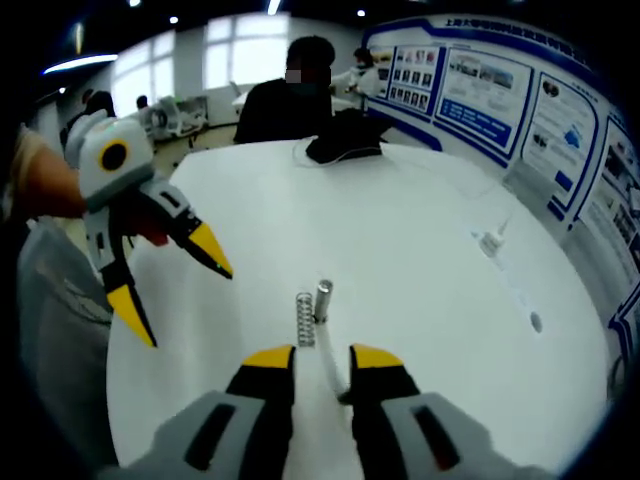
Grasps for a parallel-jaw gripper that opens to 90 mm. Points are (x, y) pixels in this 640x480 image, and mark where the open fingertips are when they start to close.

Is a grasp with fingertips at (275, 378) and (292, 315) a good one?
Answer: No

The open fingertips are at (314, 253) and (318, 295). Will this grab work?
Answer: No

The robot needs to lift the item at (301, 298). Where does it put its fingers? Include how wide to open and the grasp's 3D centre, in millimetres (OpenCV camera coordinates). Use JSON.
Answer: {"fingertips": [[289, 312], [348, 291]], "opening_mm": 57, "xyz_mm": [-3, 48, 180]}

